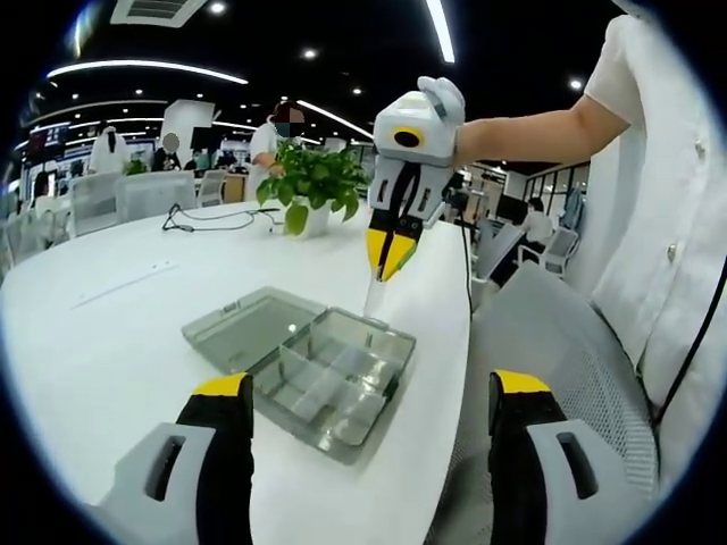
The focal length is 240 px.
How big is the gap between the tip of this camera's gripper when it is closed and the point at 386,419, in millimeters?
130

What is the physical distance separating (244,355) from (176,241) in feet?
1.781

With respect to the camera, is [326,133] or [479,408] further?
[326,133]

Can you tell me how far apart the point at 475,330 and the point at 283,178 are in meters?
0.641

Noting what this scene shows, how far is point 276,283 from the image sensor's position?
425 millimetres

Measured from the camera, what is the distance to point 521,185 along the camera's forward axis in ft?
15.732

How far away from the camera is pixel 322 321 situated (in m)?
0.286

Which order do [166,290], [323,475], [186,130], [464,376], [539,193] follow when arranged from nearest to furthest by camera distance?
1. [323,475]
2. [464,376]
3. [166,290]
4. [186,130]
5. [539,193]

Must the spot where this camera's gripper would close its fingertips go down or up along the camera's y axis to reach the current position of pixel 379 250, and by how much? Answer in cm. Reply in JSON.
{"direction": "up", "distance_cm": 7.9}

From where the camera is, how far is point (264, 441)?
0.510 ft

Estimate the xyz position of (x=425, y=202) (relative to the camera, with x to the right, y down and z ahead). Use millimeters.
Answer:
(55, -66, 220)

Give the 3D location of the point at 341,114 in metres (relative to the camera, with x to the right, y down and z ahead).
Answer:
(-0.613, -3.584, 4.582)

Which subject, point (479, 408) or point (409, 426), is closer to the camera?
point (409, 426)

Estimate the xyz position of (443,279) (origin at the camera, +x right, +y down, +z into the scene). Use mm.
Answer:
(195, 22, 599)

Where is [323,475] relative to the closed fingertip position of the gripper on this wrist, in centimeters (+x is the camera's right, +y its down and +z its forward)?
(-4.0, 10.7, 2.3)

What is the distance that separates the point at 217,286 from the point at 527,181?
660.8 cm

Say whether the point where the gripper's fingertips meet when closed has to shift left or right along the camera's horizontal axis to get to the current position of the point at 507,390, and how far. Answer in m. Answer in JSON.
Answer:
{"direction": "right", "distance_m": 0.056}

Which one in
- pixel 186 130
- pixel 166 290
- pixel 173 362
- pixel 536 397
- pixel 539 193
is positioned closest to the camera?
pixel 536 397

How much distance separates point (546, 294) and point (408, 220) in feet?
0.755

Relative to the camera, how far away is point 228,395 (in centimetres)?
6.9

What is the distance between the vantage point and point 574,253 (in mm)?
1845

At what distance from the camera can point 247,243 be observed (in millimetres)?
591

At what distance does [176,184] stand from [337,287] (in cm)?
106.1

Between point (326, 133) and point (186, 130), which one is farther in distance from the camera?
point (326, 133)

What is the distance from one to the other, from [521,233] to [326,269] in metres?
1.210

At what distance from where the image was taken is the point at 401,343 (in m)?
0.272

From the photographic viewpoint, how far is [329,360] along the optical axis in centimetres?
27.4
